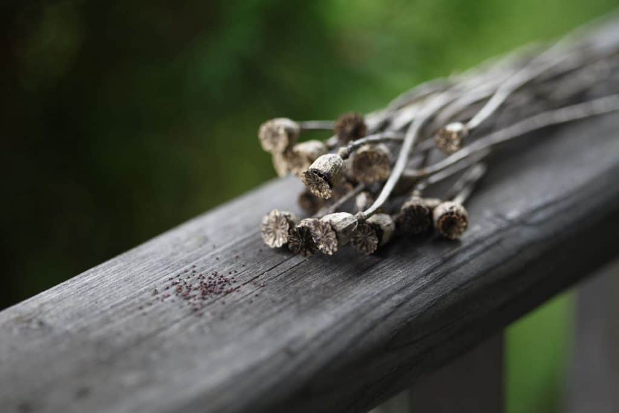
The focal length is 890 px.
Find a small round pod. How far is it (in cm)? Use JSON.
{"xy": [324, 175], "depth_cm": 26.7}
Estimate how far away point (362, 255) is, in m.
0.281
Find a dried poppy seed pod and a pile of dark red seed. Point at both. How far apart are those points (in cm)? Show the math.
Dried poppy seed pod: pixel (298, 157), depth ≈ 30.3 cm
Pile of dark red seed: pixel (196, 288), depth ≈ 26.1 cm
Difference in the image plane ≈ 5.0 cm
Depth difference = 30.3 − 26.1 = 4.2 cm
Distance = √(difference in the image plane² + depth difference²) = √(5.0² + 4.2²) = 6.5 cm
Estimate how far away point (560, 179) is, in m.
0.338
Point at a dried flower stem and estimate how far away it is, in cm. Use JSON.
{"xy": [406, 151], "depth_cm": 30.5}
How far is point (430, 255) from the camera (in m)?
0.283
